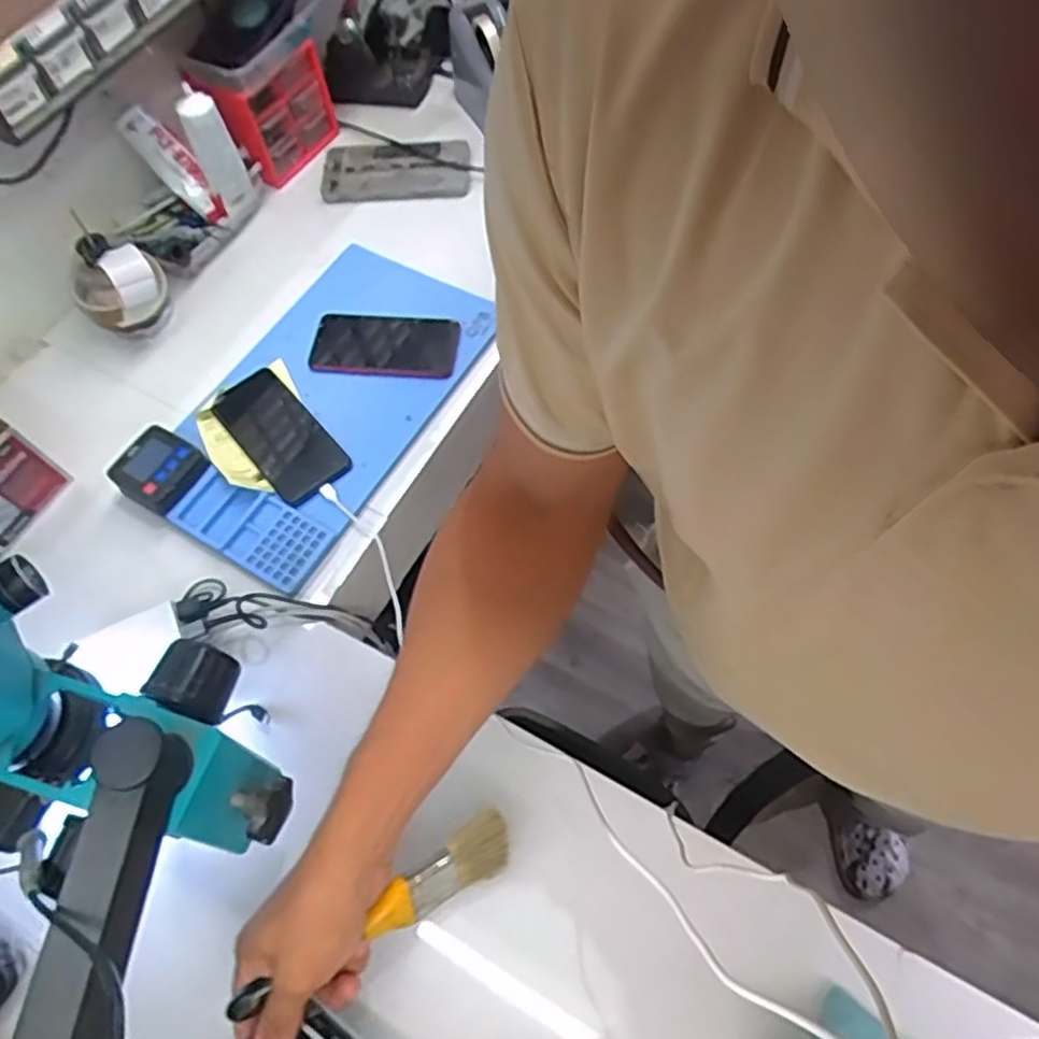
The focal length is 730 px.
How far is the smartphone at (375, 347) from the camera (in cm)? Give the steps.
Edge pixels: (313, 343), (458, 350)
True size across the view ≈ 15.4 cm
Apparent size = √((458 - 313)² + (350 - 343)²) = 145 px
Distance from the camera = focal length · true size / apparent size = 730 · 15.4 / 145 = 77.5 cm
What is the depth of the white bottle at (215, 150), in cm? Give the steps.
Edge pixels: (183, 82), (245, 209)
True size across the view ≈ 15.5 cm
Apparent size = √((245 - 183)² + (209 - 82)²) = 141 px
Distance from the camera = focal length · true size / apparent size = 730 · 15.5 / 141 = 80.2 cm
